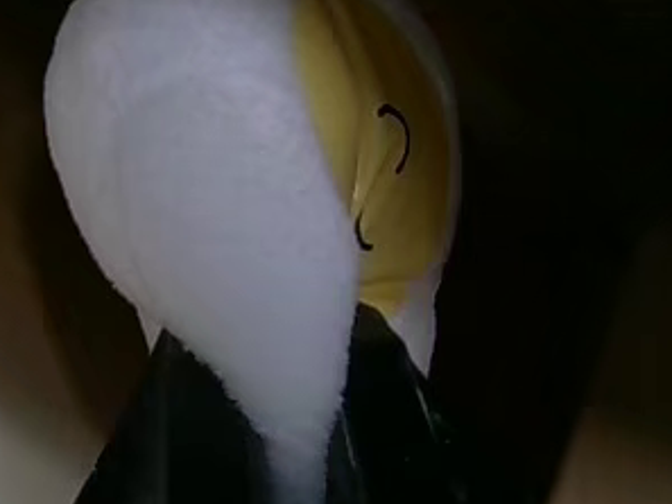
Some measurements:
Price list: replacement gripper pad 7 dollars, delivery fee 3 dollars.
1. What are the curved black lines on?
The curved black lines are on the yellow part of the soft object.
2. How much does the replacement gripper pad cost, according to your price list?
The replacement gripper pad costs 7 dollars.
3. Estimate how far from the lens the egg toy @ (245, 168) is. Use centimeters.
6.8
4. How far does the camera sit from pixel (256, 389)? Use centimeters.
6.7
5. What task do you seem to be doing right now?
I seem to be gripping or picking up a soft object.
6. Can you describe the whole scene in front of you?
A soft, fuzzy white object with a smooth yellow part marked by curved black lines fills much of the view. My dark gripper fingers are at the bottom, up against it. The background is mostly dark and blurry, with lighter patches near the lower corners.
